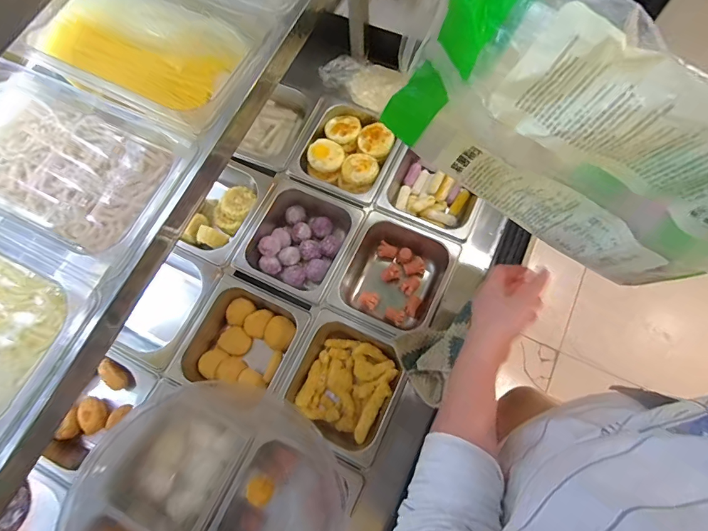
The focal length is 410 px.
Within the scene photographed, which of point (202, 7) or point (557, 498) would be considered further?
point (202, 7)

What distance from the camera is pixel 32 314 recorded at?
40.9cm

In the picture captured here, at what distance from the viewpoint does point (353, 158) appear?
692 mm

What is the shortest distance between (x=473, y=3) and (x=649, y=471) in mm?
330

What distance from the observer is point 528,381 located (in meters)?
1.286

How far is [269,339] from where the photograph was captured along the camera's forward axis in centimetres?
63.4

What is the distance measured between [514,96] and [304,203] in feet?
1.358

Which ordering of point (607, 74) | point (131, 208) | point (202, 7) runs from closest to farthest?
point (607, 74) < point (131, 208) < point (202, 7)

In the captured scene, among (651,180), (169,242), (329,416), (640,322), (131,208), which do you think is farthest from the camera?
(640,322)

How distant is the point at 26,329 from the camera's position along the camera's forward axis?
1.330 ft

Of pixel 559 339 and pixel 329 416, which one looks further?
pixel 559 339

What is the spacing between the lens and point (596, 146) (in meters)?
0.328

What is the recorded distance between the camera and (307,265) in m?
0.679

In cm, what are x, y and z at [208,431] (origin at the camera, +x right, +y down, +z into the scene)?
(-20.9, 23.8, 58.7)

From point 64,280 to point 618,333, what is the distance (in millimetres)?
1417

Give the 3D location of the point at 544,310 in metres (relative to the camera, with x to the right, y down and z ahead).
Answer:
(0.611, 0.144, 1.316)

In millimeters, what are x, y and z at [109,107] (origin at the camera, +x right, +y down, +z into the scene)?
(-270, -175, 452)

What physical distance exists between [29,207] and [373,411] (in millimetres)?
493

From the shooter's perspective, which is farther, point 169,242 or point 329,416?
point 169,242

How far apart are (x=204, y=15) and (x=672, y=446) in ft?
2.003

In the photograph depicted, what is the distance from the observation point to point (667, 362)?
123.3 cm

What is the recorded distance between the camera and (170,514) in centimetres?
54.6

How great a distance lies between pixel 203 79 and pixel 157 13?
0.120 metres
